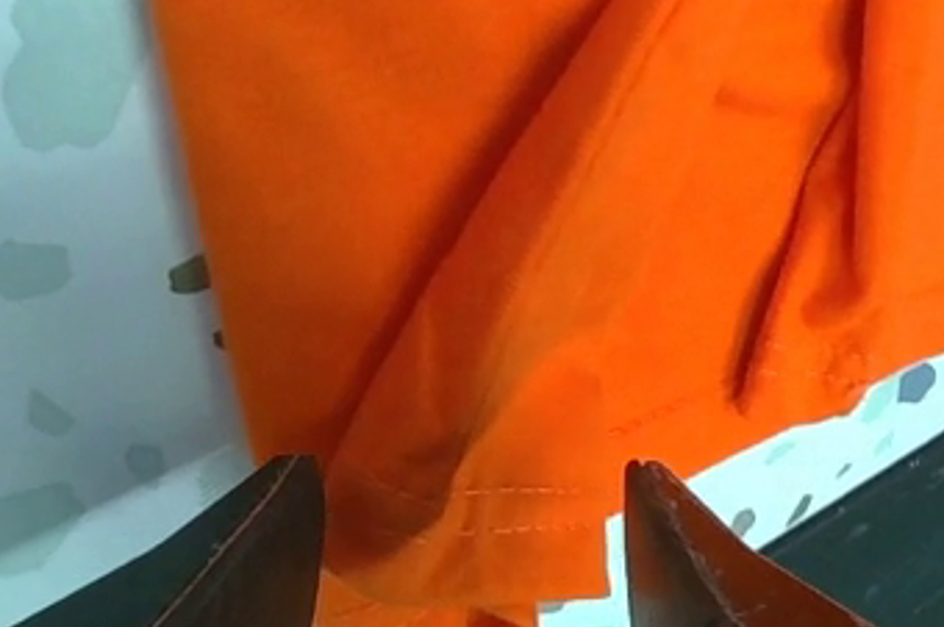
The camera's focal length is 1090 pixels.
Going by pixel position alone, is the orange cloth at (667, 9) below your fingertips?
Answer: no
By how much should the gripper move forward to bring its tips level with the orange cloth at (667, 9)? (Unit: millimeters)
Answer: 48 mm
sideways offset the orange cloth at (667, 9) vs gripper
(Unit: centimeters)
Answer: right: 2.8 cm
